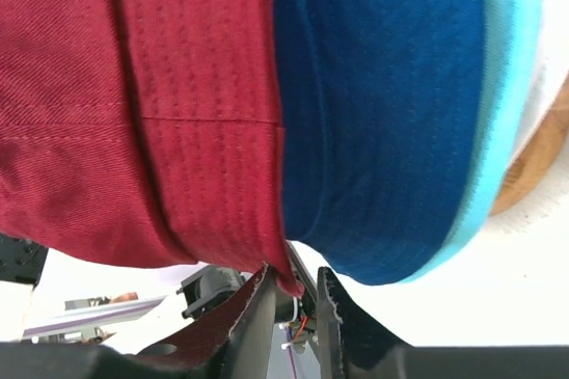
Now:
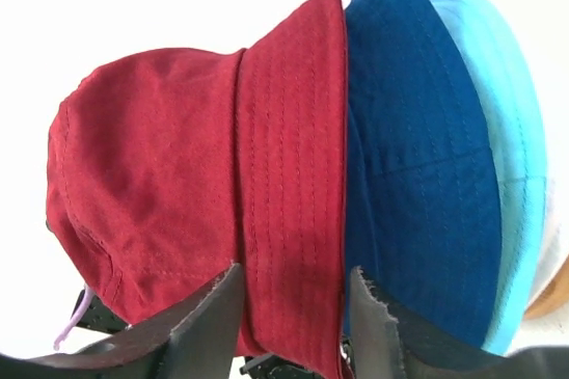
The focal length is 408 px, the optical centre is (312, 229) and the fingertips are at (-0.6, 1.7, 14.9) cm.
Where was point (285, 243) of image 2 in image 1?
[190, 66]
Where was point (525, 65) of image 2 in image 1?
out of view
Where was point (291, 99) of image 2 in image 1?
out of view
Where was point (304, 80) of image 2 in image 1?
out of view
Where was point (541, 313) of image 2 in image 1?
[505, 204]
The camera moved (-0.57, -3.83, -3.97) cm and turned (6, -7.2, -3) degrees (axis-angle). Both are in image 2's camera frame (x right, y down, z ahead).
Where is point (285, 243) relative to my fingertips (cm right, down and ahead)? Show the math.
Match in image 1: (190, 66)
Lens distortion: small
Corrected for the turn = (190, 66) rotated by (-6, 7.2, 3) degrees = (254, 113)
Shift in y = 113 − 243 = -130 px
Pixels from centre = 113 − 229 = -116 px
Depth = (focal length × move down − pixels from centre × move ahead) / shift = (408 × (-3.83) − (-116) × (-3.97)) / (-130) = (-1562.64 − 460.52) / (-130) = -2023.16 / (-130) = 15.6 cm
Right of the camera = (x − centre x) × depth / focal length = (285 − 312) × 15.6 / 408 = -1.0 cm
Down from the camera = (y − centre y) × depth / focal length = (243 − 229) × 15.6 / 408 = 0.5 cm
From the fingertips = (right, down, depth) − fingertips = (-1.0, 0.5, 15.6) − (-0.6, 1.7, 14.9) = (-0.4, -1.2, 0.7) cm
Between the fingers? maybe
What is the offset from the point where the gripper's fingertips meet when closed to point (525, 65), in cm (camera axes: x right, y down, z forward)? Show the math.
Match in image 1: out of view, so can't triangulate
Estimated depth ≈ 15.2 cm
Right of the camera = (x − centre x) × depth / focal length = (525 − 312) × 15.2 / 408 = 7.9 cm
Down from the camera = (y − centre y) × depth / focal length = (65 − 229) × 15.2 / 408 = -6.1 cm
From the fingertips = (right, down, depth) − fingertips = (7.9, -6.1, 15.2) − (-0.6, 1.7, 14.9) = (8.5, -7.8, 0.3) cm
Between the fingers? no
